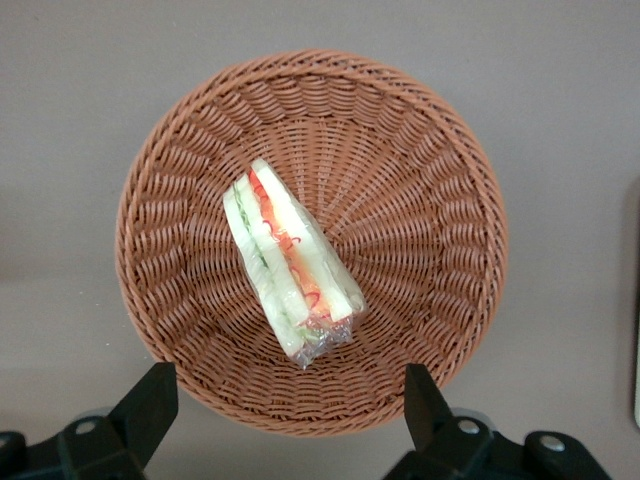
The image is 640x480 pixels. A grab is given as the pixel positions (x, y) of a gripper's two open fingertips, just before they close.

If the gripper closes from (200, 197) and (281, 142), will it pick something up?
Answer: No

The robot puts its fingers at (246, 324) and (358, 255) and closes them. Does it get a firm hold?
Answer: Yes

